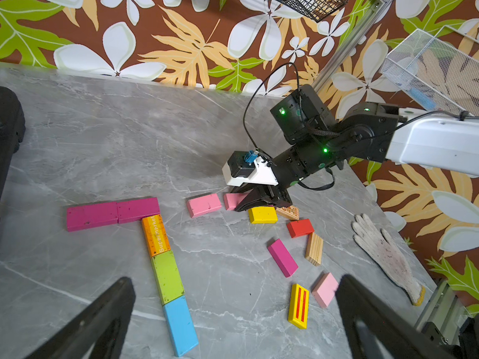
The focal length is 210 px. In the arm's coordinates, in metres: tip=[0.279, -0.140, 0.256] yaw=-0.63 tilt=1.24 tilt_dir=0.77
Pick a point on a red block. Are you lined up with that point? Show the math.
Red block: pixel (300, 228)
Spot straight below the gripper: (149, 339)
Gap right in the image ≈ 0.265 m
Gap up in the image ≈ 0.190 m
Image right, in the arm's axes = (cos(yaw), sin(yaw)) = (cos(-0.63), sin(-0.63)) = (0.808, -0.589)
Image up, in the arm's axes = (-sin(yaw), cos(yaw)) = (0.589, 0.808)
Move = gap right · image right + gap up · image up = 0.265 · (0.808, -0.589) + 0.190 · (0.589, 0.808) = (0.326, -0.003) m
Goal = tip + move = (0.279, -0.140) + (0.326, -0.003) = (0.605, -0.143) m
Length of the move = √(0.326² + (-0.003)²) = 0.326 m
Lined up (within 0.02 m)? 0.326 ≥ 0.02, so no
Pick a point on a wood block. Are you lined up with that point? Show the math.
Wood block: pixel (314, 248)
Spot straight below the gripper: (149, 339)
Gap right in the image ≈ 0.296 m
Gap up in the image ≈ 0.154 m
Image right, in the arm's axes = (cos(yaw), sin(yaw)) = (cos(-0.63), sin(-0.63)) = (0.808, -0.589)
Image up, in the arm's axes = (-sin(yaw), cos(yaw)) = (0.589, 0.808)
Move = gap right · image right + gap up · image up = 0.296 · (0.808, -0.589) + 0.154 · (0.589, 0.808) = (0.330, -0.050) m
Goal = tip + move = (0.279, -0.140) + (0.330, -0.050) = (0.609, -0.190) m
Length of the move = √(0.330² + (-0.050)²) = 0.334 m
Lined up (within 0.02 m)? 0.334 ≥ 0.02, so no
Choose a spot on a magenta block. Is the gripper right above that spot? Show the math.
Magenta block: pixel (283, 257)
Spot straight below the gripper: (149, 339)
Gap right in the image ≈ 0.210 m
Gap up in the image ≈ 0.122 m
Image right, in the arm's axes = (cos(yaw), sin(yaw)) = (cos(-0.63), sin(-0.63)) = (0.808, -0.589)
Image up, in the arm's axes = (-sin(yaw), cos(yaw)) = (0.589, 0.808)
Move = gap right · image right + gap up · image up = 0.210 · (0.808, -0.589) + 0.122 · (0.589, 0.808) = (0.242, -0.025) m
Goal = tip + move = (0.279, -0.140) + (0.242, -0.025) = (0.521, -0.165) m
Length of the move = √(0.242² + (-0.025)²) = 0.243 m
Lined up (within 0.02 m)? 0.243 ≥ 0.02, so no
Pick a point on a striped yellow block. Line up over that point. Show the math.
Striped yellow block: pixel (298, 305)
Spot straight below the gripper: (149, 339)
Gap right in the image ≈ 0.231 m
Gap up in the image ≈ 0.050 m
Image right, in the arm's axes = (cos(yaw), sin(yaw)) = (cos(-0.63), sin(-0.63)) = (0.808, -0.589)
Image up, in the arm's axes = (-sin(yaw), cos(yaw)) = (0.589, 0.808)
Move = gap right · image right + gap up · image up = 0.231 · (0.808, -0.589) + 0.050 · (0.589, 0.808) = (0.216, -0.096) m
Goal = tip + move = (0.279, -0.140) + (0.216, -0.096) = (0.495, -0.236) m
Length of the move = √(0.216² + (-0.096)²) = 0.236 m
Lined up to begin with (within 0.02 m)? 0.236 ≥ 0.02, so no
